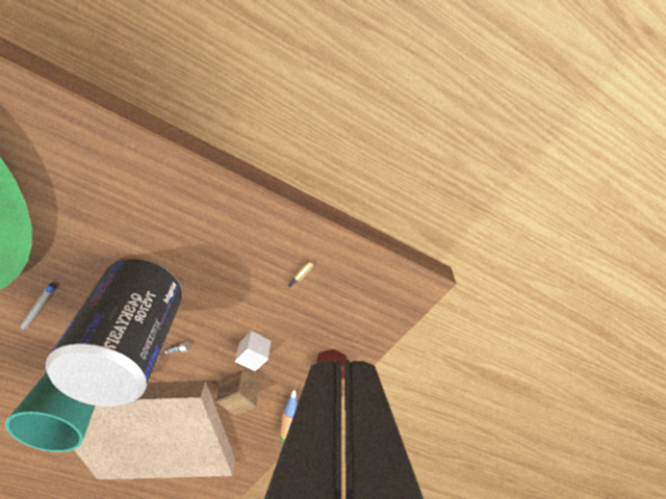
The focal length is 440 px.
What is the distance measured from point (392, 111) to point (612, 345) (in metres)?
1.310

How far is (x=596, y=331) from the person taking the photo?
165.5 centimetres

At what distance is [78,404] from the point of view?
1.363 feet

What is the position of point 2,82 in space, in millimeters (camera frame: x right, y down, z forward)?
(-234, -118, 309)

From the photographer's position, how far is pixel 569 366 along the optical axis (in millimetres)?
1780

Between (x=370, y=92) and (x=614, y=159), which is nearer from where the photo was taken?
(x=370, y=92)

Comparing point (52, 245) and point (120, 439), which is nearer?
point (52, 245)

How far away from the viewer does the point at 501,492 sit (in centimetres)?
243.1

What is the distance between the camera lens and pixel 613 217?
4.438ft

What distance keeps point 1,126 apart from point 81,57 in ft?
3.028

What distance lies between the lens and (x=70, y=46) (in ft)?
3.494

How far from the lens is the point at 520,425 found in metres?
2.037

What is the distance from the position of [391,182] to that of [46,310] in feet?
3.261

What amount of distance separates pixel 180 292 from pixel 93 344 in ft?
0.351

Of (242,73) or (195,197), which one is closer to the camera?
(195,197)

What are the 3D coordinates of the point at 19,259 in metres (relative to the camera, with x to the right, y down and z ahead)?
(-0.271, 0.009, 0.378)

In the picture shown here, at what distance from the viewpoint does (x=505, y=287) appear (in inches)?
60.08

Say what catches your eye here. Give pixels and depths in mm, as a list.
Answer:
- cup (46, 426): 438 mm
- bolt (181, 347): 461 mm
- can (117, 335): 330 mm
- marker (287, 415): 524 mm
- plug (302, 272): 402 mm
- pencil (37, 306): 430 mm
